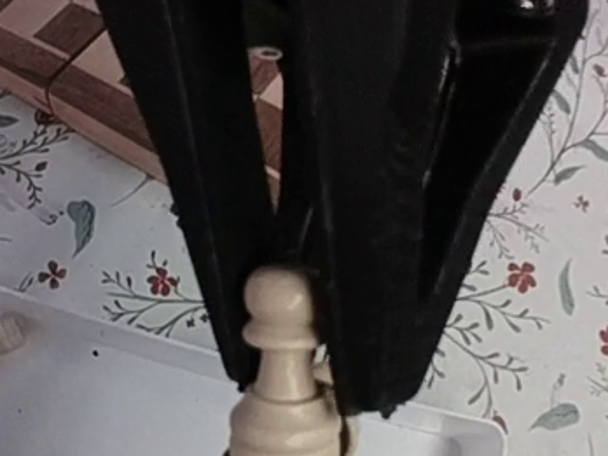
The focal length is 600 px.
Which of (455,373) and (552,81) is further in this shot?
(455,373)

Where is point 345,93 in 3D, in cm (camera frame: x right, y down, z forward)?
(0.4, -1.4, 6.2)

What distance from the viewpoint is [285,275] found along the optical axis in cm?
7.5

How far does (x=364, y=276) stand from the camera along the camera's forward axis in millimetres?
69

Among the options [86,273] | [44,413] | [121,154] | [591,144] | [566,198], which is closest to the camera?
[44,413]

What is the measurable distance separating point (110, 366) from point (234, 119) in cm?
18.9

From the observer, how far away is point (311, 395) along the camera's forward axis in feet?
0.247

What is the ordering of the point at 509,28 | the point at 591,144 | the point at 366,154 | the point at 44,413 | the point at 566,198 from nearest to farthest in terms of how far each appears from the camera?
the point at 366,154
the point at 509,28
the point at 44,413
the point at 566,198
the point at 591,144

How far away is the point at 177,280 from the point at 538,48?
0.200 m

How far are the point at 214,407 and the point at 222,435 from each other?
12mm

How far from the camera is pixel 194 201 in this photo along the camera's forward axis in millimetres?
75

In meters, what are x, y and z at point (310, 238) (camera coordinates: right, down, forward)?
(0.001, 0.001, 0.077)

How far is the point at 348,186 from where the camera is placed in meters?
0.065

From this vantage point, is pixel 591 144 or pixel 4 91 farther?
pixel 591 144

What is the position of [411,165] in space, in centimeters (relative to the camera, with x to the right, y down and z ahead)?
(1.2, -0.7, 6.7)

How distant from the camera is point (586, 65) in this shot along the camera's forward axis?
1.231 feet

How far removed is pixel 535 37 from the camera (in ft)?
0.289

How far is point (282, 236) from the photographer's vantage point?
0.263 feet

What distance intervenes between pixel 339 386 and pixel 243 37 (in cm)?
4.7

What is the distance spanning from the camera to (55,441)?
0.707 feet

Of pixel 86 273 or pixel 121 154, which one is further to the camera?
pixel 121 154

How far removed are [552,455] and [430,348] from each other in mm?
219
